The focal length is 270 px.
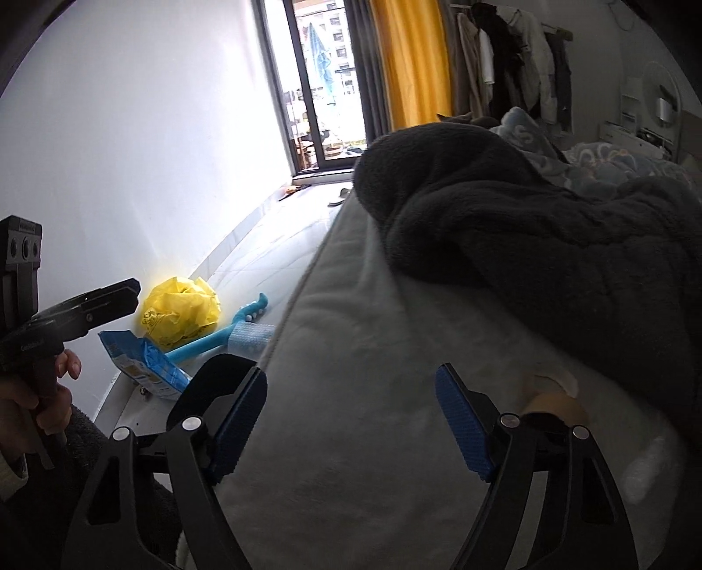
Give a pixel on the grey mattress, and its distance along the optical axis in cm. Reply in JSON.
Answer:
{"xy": [351, 350], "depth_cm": 24.8}

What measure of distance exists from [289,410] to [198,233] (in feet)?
4.237

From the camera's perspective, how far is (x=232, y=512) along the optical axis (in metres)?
0.140

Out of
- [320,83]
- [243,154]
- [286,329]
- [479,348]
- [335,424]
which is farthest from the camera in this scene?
[320,83]

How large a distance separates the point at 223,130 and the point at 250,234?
2.280ft

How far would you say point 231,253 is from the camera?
4.735 ft

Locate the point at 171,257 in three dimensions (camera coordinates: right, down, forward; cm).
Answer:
(-82.2, -17.4, 103.4)

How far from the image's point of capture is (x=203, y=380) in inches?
18.41

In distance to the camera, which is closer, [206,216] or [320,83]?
[206,216]

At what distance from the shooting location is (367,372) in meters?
0.227

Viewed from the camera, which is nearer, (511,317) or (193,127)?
(511,317)

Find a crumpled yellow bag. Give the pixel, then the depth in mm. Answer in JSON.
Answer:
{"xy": [182, 314], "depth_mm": 885}

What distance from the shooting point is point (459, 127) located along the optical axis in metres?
0.284

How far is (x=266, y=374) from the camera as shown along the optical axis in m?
0.253

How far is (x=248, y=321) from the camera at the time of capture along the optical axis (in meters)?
0.960

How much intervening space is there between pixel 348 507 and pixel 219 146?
66.05 inches

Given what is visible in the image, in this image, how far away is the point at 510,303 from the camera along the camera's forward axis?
0.237m

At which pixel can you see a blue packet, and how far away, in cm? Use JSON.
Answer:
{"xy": [145, 366], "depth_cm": 56.3}

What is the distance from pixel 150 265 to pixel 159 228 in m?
0.168

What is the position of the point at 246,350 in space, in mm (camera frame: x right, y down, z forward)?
(-344, 183, 834)
